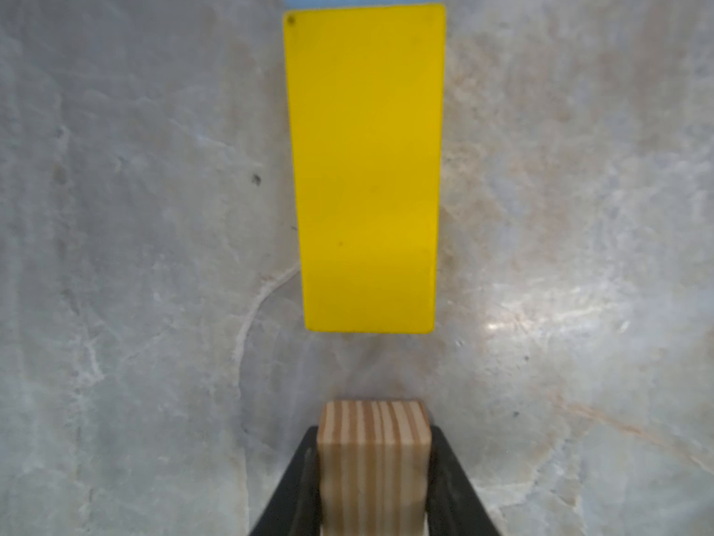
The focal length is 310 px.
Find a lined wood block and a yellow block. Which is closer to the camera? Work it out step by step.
Lined wood block: pixel (373, 437), depth ≈ 7.9 cm
Yellow block: pixel (363, 57), depth ≈ 5.8 cm
Compare the depths: 5.8 < 7.9
Answer: yellow block
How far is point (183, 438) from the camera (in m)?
0.103
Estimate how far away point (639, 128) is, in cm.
7.2
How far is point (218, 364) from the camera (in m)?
0.094
